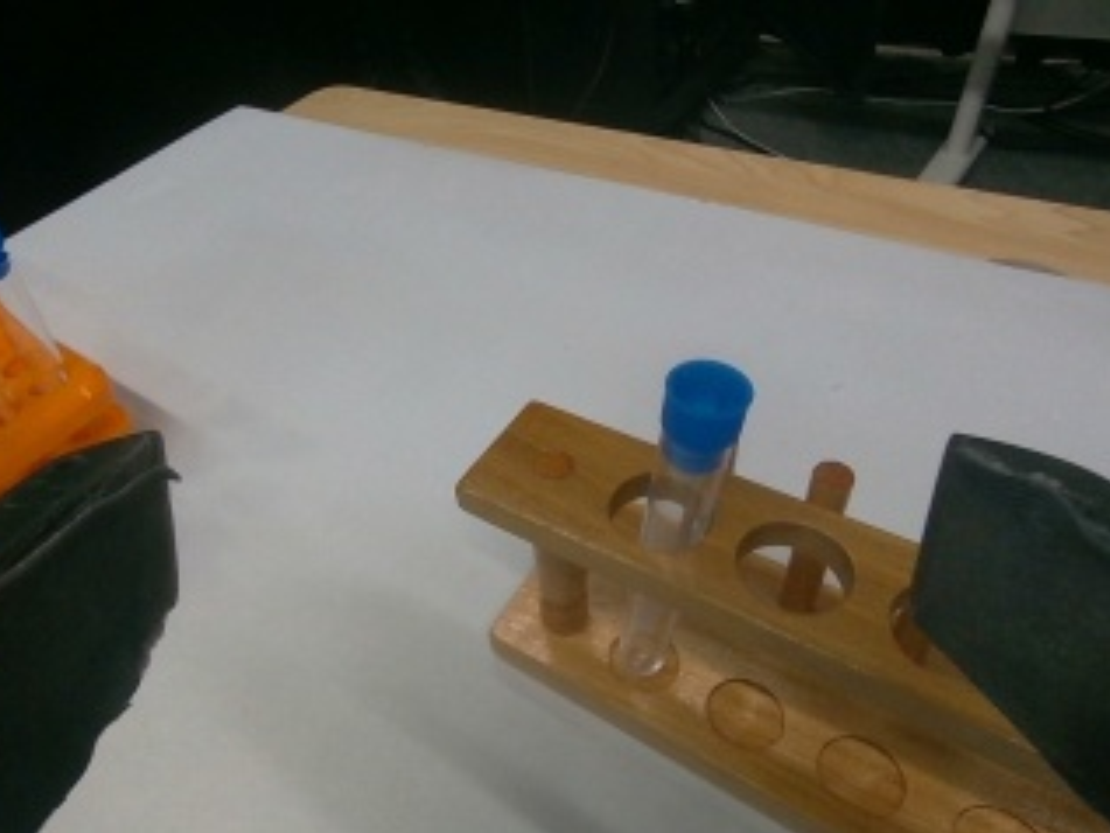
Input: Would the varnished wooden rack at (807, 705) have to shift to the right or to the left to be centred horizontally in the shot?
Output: left
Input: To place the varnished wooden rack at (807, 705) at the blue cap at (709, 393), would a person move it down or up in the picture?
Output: up
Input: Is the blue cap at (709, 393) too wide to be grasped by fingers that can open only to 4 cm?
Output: No.
